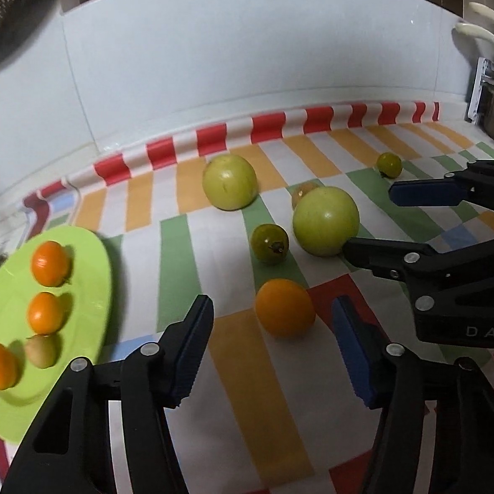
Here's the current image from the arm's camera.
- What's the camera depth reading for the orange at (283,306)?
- It's roughly 0.133 metres from the lens.
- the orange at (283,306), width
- Around 0.031 metres across.
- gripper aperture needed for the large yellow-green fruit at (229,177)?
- Maybe 0.047 metres.
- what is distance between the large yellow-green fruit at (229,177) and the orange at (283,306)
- Somewhere around 0.121 metres.
